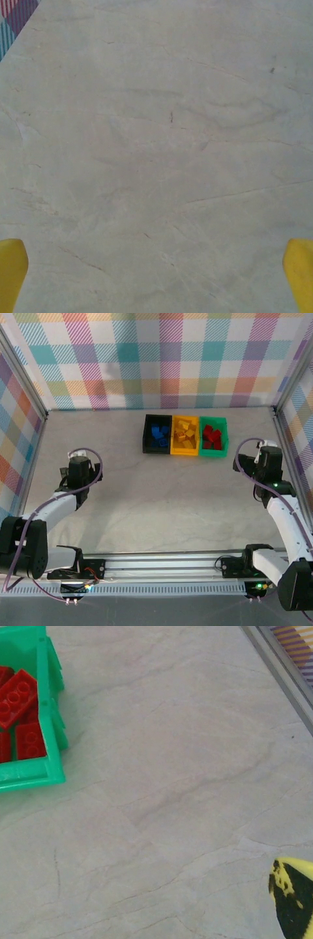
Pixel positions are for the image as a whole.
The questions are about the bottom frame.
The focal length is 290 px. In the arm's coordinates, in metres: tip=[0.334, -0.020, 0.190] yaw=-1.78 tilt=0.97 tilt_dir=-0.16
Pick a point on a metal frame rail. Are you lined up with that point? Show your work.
Metal frame rail: at (297, 685)
Going straight down, the gripper lands at: (143, 905)
Offset right in the image ≈ 0.205 m
Offset up in the image ≈ 0.248 m
Image right, in the arm's axes = (cos(yaw), sin(yaw)) = (cos(-1.78), sin(-1.78)) = (-0.208, -0.978)
Image up, in the arm's axes = (-sin(yaw), cos(yaw)) = (0.978, -0.208)
Move = offset right · image right + offset up · image up = 0.205 · (-0.208, -0.978) + 0.248 · (0.978, -0.208) = (0.200, -0.252) m
Goal = tip + move = (0.334, -0.020) + (0.200, -0.252) = (0.534, -0.272) m
Length of the move = √(0.200² + (-0.252)²) = 0.322 m
Lined up (within 0.02 m)? 0.322 ≥ 0.02, so no
